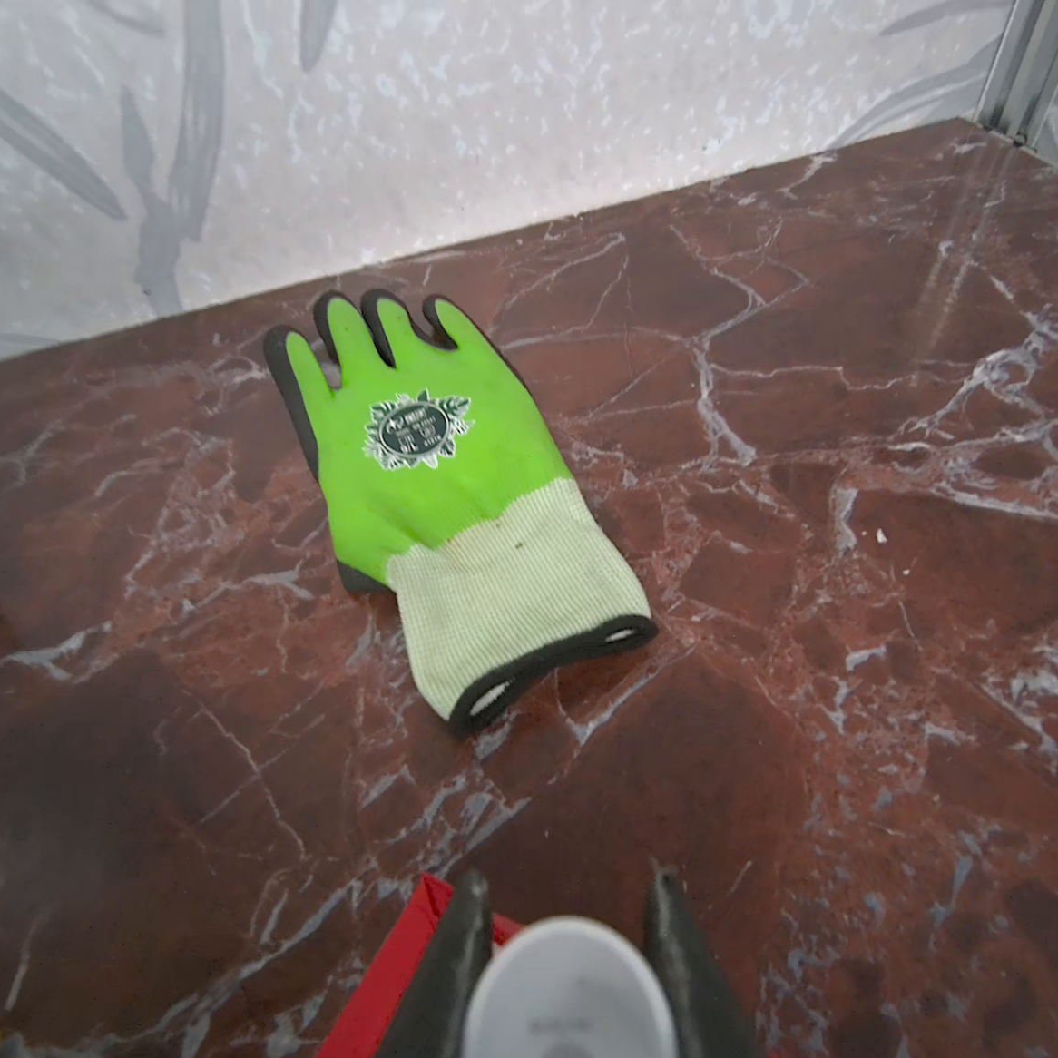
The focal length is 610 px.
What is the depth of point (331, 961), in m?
0.16
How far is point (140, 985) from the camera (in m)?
0.16
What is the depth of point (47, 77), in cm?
31.4
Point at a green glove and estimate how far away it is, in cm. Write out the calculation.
Location: (459, 515)
Edges: (336, 555), (547, 432)
Span in the image = √((547 − 336)² + (555 − 432)²) = 244 px
Actual span ≈ 9.2 cm
Depth = focal length × actual span ÷ span in the image = 610 × 9.2 ÷ 244 = 23.0 cm
